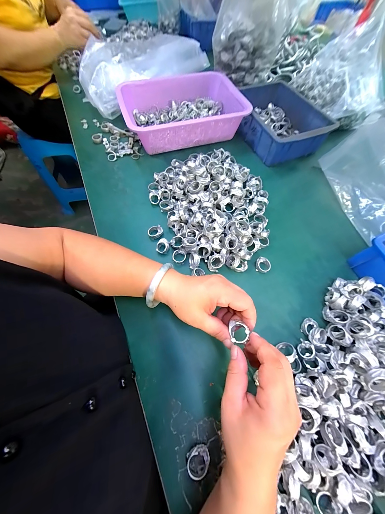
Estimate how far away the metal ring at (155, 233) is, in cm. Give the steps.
Endpoints: (147, 232), (163, 232)
True size ~ 3.2 cm
Apparent size = 163 - 147 = 16 px
Focal length ~ 180 px
Depth = focal length * true size / apparent size = 180 * 3.2 / 16 = 36.0 cm
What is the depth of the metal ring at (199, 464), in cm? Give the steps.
Endpoints: (198, 444), (198, 481)
True size ~ 4.5 cm
Apparent size = 481 - 444 = 37 px
Depth = focal length * true size / apparent size = 180 * 4.5 / 37 = 21.9 cm
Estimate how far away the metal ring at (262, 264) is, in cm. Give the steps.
Endpoints: (262, 256), (262, 273)
True size ~ 3.1 cm
Apparent size = 273 - 256 = 17 px
Depth = focal length * true size / apparent size = 180 * 3.1 / 17 = 32.8 cm
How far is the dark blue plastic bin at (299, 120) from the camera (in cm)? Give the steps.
Endpoints: (240, 91), (316, 150)
True size ~ 26.6 cm
Apparent size = sqrt((316 - 240)**2 + (150 - 91)**2) = 96 px
Depth = focal length * true size / apparent size = 180 * 26.6 / 96 = 49.9 cm
